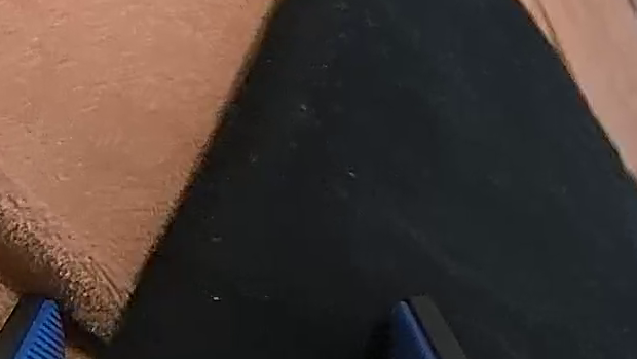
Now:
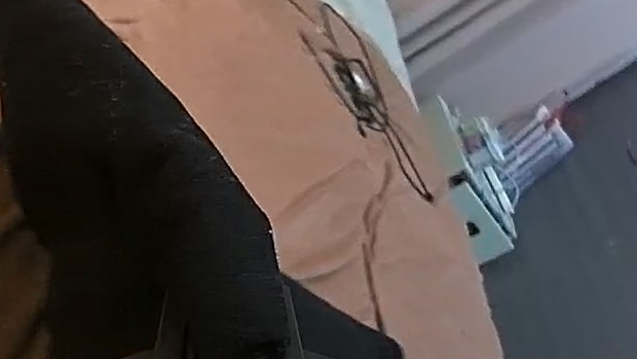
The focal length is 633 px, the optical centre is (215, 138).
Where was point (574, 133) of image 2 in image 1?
out of view
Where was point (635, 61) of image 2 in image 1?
out of view
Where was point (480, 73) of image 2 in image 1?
out of view
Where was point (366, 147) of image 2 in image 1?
out of view
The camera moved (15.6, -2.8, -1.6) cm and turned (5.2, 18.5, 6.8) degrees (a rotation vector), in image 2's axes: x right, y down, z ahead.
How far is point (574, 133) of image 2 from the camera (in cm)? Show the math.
Same point in image 1: out of view, so can't triangulate
Estimated depth ≈ 191.8 cm
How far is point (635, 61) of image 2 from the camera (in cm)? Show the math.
Same point in image 1: out of view, so can't triangulate
Estimated depth ≈ 188.1 cm
